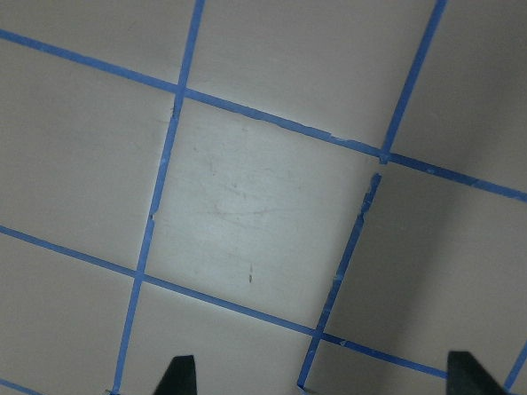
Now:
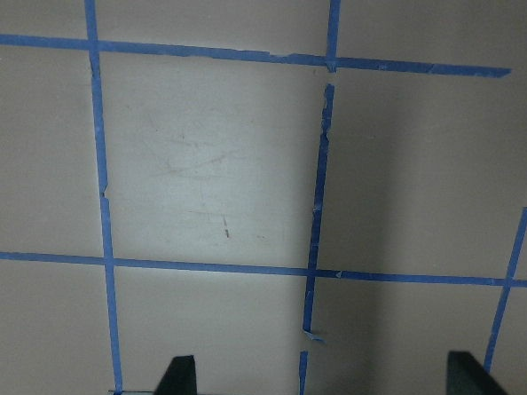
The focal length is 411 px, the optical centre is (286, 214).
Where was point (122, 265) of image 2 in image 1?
[150, 282]
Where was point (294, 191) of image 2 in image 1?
[321, 257]
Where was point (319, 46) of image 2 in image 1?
[377, 139]
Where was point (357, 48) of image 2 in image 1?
[410, 148]
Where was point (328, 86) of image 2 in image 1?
[376, 175]
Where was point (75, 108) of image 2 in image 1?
[149, 139]
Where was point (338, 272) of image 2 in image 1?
[342, 341]
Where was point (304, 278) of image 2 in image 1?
[310, 337]
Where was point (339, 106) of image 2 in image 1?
[381, 195]
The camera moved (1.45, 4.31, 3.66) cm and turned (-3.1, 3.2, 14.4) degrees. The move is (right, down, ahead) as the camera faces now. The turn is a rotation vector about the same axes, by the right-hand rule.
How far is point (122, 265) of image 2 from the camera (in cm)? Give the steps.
Match in image 1: (150, 282)
Lens distortion: small
With the camera's turn undone = (150, 282) rotated by (3.1, -3.2, -14.4) degrees = (145, 295)
Disparity in y = 295 - 265 = 30 px
Pixels from centre = 295 - 214 = 81 px
Depth = (focal length * move down - pixels from centre * move ahead) / disparity = (411 * 4.31 - 81 * 3.66) / 30 = (1771.41 - 296.46) / 30 = 1474.95 / 30 = 49.2 cm
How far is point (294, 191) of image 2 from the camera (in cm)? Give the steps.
Match in image 1: (321, 257)
Lens distortion: small
With the camera's turn undone = (321, 257) rotated by (3.1, -3.2, -14.4) degrees = (305, 228)
Disparity in y = 228 - 191 = 37 px
Pixels from centre = 228 - 214 = 14 px
Depth = (focal length * move down - pixels from centre * move ahead) / disparity = (411 * 4.31 - 14 * 3.66) / 37 = (1771.41 - 51.24) / 37 = 1720.17 / 37 = 46.5 cm
